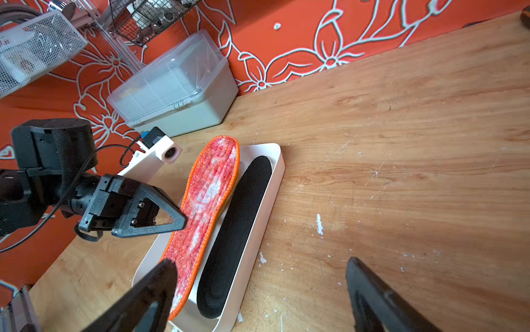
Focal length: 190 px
The black insole at (237, 227) closer than 10 inches to the fingertips? Write 1 for yes and 0 for no.
=> 1
